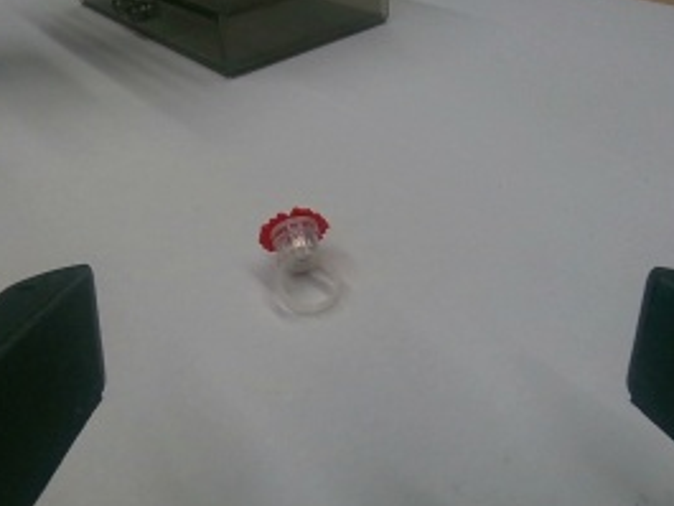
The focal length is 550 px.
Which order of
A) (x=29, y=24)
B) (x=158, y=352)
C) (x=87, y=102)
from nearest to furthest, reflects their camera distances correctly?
(x=158, y=352)
(x=87, y=102)
(x=29, y=24)

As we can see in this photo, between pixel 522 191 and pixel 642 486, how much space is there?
0.12 meters

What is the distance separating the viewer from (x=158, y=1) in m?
0.34

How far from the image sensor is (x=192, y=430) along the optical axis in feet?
0.47

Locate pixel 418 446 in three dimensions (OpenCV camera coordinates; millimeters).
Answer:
(20, 48, 139)

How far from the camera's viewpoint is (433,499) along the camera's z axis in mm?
129

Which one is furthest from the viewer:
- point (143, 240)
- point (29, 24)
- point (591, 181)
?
point (29, 24)

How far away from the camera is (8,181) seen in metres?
0.24

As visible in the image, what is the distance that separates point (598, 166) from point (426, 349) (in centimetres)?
12.9

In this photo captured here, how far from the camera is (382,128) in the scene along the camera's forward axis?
267mm

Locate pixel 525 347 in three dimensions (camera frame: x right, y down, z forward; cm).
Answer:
(5.4, 2.7, 16.3)

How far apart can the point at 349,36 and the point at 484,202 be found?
194 millimetres

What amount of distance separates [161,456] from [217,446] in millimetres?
14

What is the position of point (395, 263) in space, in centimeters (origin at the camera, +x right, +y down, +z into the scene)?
(2.0, 0.3, 19.2)

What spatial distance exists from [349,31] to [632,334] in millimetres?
267

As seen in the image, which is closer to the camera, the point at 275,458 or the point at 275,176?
the point at 275,458

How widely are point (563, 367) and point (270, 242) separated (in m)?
0.10

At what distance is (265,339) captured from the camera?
0.547 feet

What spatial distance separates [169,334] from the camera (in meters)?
0.17

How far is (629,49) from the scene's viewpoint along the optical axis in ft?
1.09

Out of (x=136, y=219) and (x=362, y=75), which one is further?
(x=362, y=75)

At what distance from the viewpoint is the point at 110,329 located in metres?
0.17

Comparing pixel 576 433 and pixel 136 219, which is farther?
pixel 136 219
